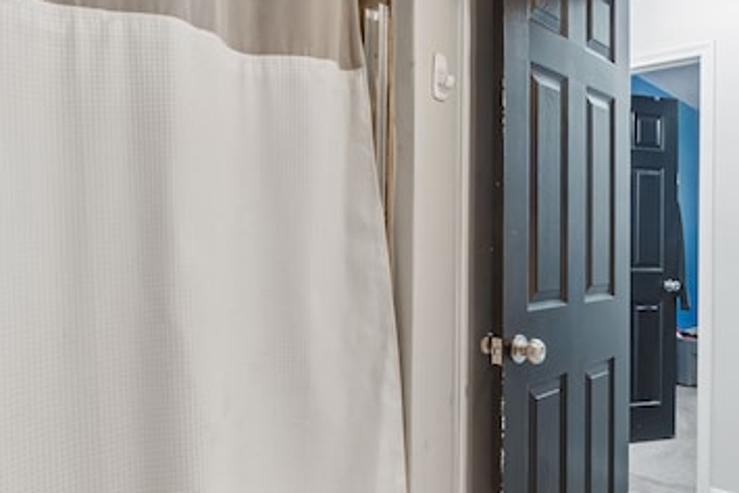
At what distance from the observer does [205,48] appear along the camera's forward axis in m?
1.08

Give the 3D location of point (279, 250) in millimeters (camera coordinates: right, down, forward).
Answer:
(-175, 7, 1208)

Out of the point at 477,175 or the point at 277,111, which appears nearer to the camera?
the point at 277,111

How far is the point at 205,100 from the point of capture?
1.07m

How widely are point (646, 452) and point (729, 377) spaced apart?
93 cm

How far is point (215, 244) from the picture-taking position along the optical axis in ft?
3.53

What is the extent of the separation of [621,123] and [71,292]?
159 cm

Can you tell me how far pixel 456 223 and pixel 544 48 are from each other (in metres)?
0.49

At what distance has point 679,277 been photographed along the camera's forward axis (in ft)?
13.0

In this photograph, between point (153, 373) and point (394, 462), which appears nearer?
point (153, 373)

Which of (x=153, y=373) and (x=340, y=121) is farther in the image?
(x=340, y=121)

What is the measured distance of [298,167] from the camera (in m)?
1.22

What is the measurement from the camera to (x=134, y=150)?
1.00 meters

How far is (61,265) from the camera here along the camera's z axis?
95 cm

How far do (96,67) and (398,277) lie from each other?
72 centimetres

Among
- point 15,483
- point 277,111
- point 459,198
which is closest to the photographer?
point 15,483

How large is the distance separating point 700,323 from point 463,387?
6.22ft

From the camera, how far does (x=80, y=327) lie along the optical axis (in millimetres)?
958

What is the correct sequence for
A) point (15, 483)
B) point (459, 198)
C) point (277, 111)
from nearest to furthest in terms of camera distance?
1. point (15, 483)
2. point (277, 111)
3. point (459, 198)

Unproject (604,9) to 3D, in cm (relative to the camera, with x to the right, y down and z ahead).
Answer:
(71, -71, 173)

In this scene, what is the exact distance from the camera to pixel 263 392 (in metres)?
1.17

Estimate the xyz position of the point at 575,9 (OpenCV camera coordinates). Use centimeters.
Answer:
(57, -65, 159)

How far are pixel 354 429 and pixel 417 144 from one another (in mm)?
636
